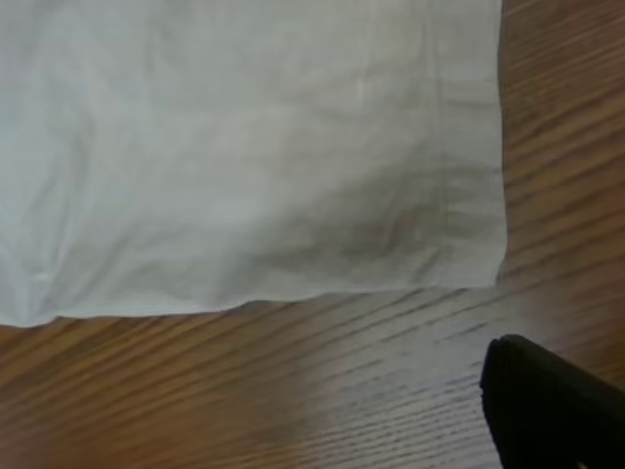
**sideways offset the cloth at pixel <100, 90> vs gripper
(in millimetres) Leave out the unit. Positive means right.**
-73

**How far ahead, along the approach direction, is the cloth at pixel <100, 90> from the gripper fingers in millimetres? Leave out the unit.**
206

